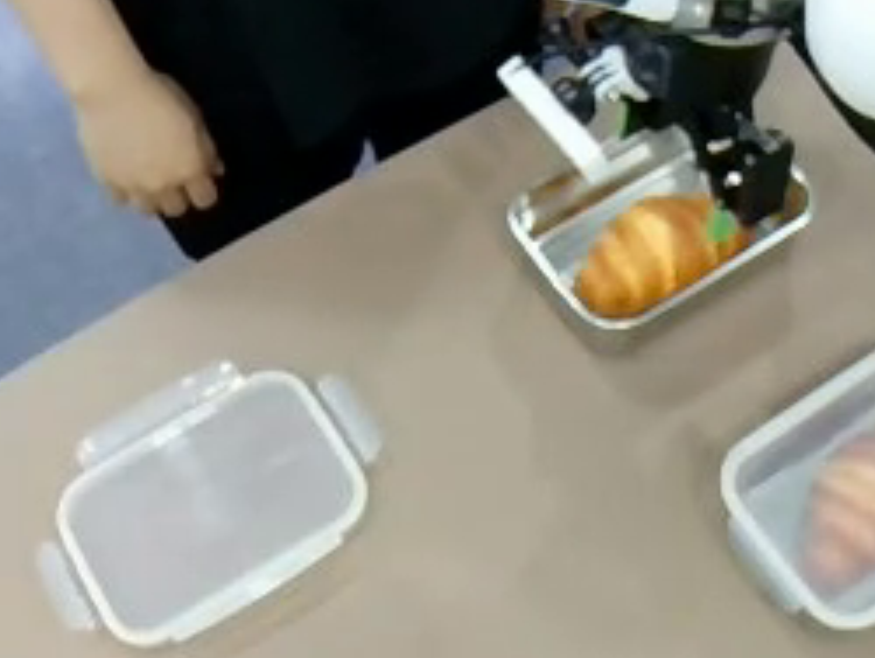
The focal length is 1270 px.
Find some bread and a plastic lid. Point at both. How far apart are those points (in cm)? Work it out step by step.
Bread: pixel (659, 246), depth ≈ 80.7 cm
Plastic lid: pixel (225, 484), depth ≈ 79.5 cm
Difference in the image plane ≈ 31.7 cm
Depth difference = 80.7 - 79.5 = 1.2 cm
Straight-line distance = √(difference in the image plane² + depth difference²) = √(31.7² + 1.2²) = 31.7 cm
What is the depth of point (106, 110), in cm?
77.4
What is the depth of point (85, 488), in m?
0.794
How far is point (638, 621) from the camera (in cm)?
76.4
